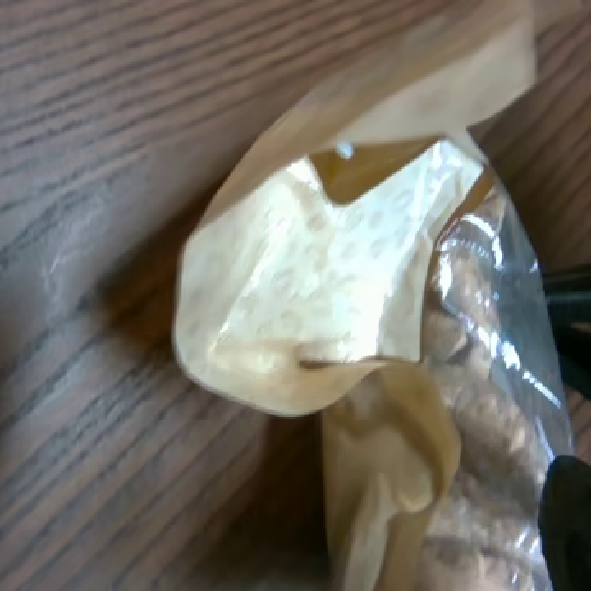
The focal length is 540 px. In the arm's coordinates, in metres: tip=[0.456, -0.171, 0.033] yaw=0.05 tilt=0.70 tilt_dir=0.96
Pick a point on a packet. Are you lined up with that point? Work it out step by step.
Packet: at (360, 297)
Going straight down, the gripper lands at: (176, 443)
Gap right in the picture ≈ 0.032 m
Gap up in the picture ≈ 0.035 m
Picture right, in the arm's axes = (cos(yaw), sin(yaw)) = (cos(0.05), sin(0.05)) = (0.999, 0.050)
Picture up, in the arm's axes = (-sin(yaw), cos(yaw)) = (-0.050, 0.999)
Move = gap right × picture right + gap up × picture up = 0.032 × (0.999, 0.050) + 0.035 × (-0.050, 0.999) = (0.030, 0.037) m
Target = tip + move = (0.456, -0.171) + (0.030, 0.037) = (0.486, -0.134) m
Length of the move = √(0.030² + 0.037²) = 0.048 m
Lined up (within 0.02 m)? 0.048 ≥ 0.02, so no
